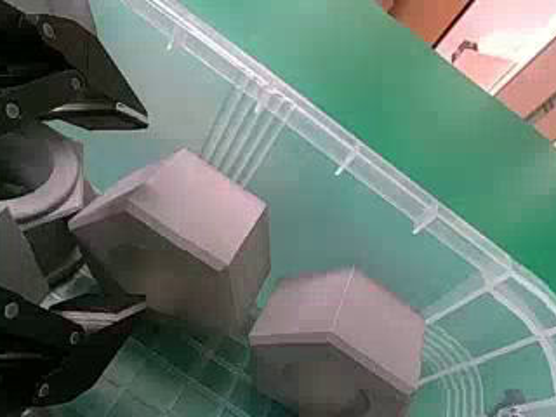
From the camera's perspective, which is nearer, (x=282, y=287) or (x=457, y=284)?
(x=457, y=284)

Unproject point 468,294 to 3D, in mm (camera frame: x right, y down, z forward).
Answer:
(99, 45, 186)

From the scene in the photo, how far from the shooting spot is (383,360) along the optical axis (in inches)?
6.51

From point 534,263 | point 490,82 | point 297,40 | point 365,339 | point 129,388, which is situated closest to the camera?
point 365,339

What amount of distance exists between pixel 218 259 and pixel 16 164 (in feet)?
0.458

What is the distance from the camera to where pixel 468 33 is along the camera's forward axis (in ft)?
7.601

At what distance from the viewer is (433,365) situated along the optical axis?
8.84 inches

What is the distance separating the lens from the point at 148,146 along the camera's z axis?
21.8cm

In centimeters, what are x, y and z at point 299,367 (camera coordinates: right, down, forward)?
(1.1, 8.0, 18.6)

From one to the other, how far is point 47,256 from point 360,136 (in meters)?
0.383

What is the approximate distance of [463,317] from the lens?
196mm

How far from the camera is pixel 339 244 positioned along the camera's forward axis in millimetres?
201

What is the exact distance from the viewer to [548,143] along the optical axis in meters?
0.863

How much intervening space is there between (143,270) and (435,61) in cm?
85.9

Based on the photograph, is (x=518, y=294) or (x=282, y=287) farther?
(x=282, y=287)

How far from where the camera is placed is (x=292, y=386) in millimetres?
202

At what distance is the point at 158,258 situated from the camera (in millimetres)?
172

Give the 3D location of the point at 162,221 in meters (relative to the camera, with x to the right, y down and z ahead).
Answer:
(-0.048, 0.006, 0.161)

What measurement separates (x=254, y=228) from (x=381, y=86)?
518mm

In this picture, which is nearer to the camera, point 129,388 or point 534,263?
point 129,388

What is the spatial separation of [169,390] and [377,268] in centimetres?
13.2

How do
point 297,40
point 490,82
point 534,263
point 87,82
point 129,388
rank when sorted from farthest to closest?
point 490,82 > point 297,40 > point 534,263 > point 129,388 > point 87,82

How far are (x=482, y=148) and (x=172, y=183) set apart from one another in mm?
638
